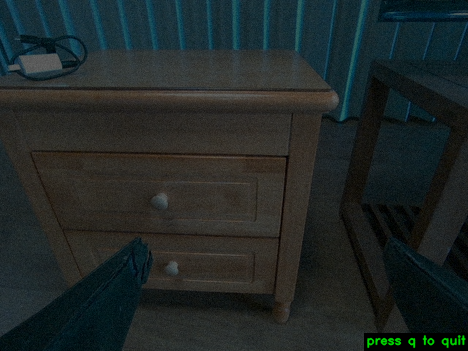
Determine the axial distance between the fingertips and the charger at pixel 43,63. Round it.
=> Approx. 0.34 m.
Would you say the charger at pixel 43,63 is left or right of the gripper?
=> Confirmed: left.
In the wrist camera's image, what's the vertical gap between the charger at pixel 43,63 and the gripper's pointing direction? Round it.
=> Go 0.01 m up.
